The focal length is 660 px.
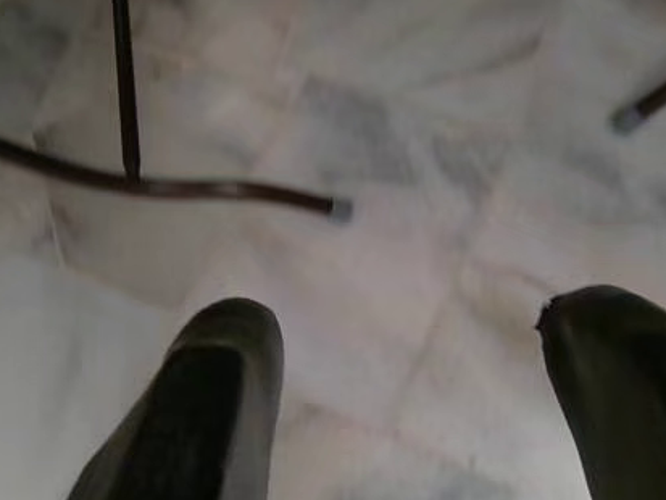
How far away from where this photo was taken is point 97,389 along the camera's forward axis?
0.706 m

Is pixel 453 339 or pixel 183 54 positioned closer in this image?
pixel 453 339

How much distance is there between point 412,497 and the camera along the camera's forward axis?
23.58 inches

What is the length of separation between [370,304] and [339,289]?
37mm

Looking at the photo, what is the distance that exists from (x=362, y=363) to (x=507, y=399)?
0.147 meters

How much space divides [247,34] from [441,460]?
57.6 centimetres

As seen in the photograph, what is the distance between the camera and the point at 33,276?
0.790 meters

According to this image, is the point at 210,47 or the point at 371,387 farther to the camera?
the point at 210,47

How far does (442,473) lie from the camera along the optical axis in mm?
601

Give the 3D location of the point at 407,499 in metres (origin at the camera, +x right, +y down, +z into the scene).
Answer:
(0.071, 0.239, 0.599)

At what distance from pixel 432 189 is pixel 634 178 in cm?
20.8

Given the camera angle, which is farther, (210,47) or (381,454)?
(210,47)

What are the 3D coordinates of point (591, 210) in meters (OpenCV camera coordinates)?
(0.266, -0.040, 0.662)

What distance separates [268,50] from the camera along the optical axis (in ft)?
2.735

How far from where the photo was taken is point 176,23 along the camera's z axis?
0.863 m

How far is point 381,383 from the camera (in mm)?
641

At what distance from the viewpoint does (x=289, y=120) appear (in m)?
0.791

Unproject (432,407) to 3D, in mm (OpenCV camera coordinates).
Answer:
(98, 156, 624)

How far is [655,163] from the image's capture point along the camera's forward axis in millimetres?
672

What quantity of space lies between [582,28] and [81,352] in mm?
703

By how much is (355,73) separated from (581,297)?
74.4cm
